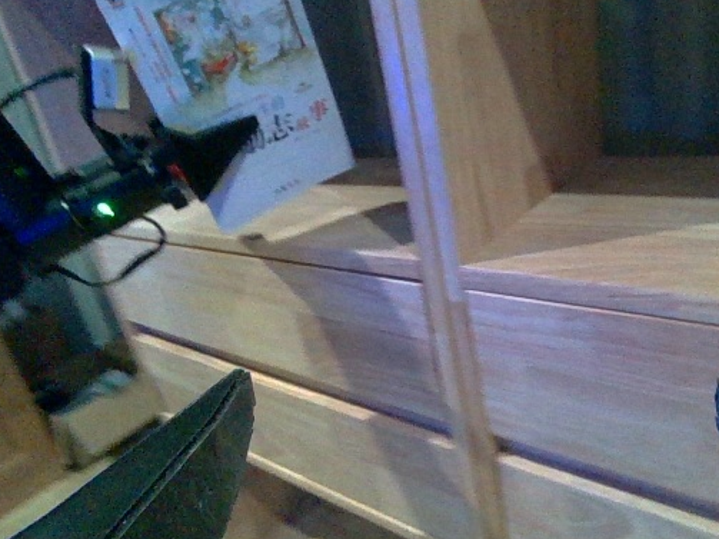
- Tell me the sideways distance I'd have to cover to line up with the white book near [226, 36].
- 16.8 centimetres to the left
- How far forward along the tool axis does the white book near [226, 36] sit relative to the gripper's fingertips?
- 38.3 centimetres
